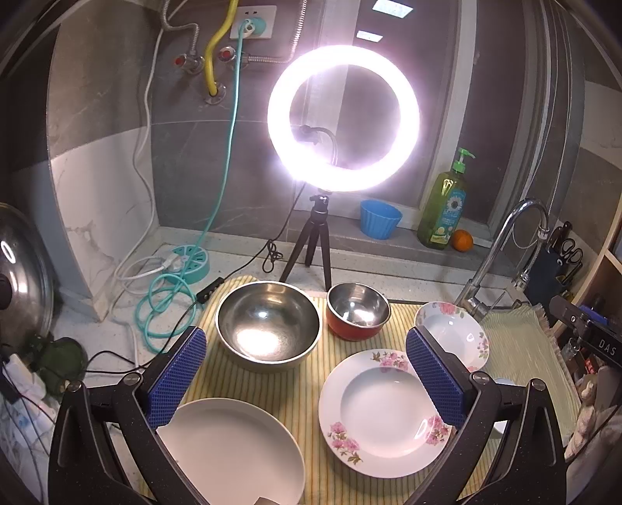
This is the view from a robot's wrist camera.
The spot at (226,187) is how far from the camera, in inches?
20.0
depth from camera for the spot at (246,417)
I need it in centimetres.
23.8
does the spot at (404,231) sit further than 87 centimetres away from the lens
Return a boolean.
false
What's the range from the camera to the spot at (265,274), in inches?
21.6
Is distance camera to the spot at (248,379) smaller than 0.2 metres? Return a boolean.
false
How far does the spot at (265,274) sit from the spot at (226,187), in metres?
0.223
